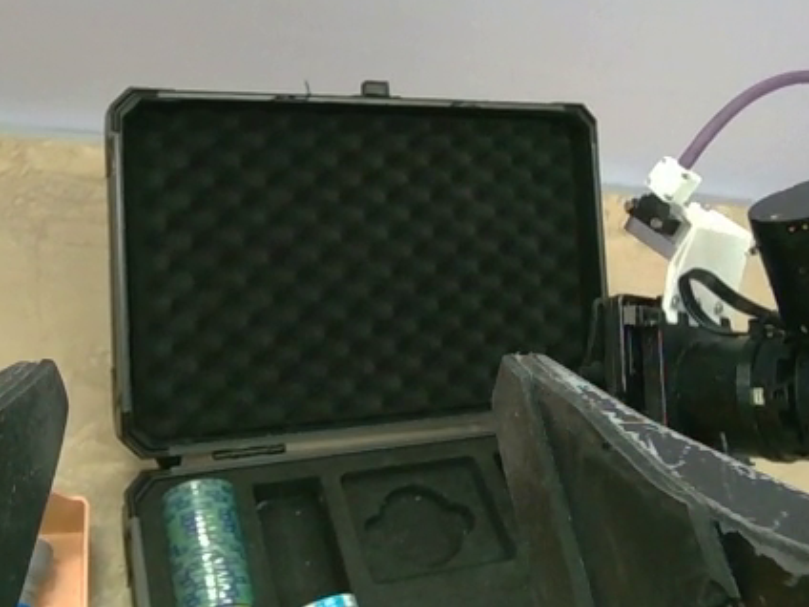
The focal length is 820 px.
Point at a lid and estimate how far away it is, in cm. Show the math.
Position in the image: (361, 239)
Opposite edges: (351, 98), (363, 430)
Size in pixels = √((363 − 351)² + (430 − 98)²) = 332 px
True size ≈ 20.8 cm
Distance = focal length × true size / size in pixels = 820 × 20.8 / 332 = 51.4 cm
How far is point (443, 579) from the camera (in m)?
0.446
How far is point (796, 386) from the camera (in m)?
0.344
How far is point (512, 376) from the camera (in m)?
0.148
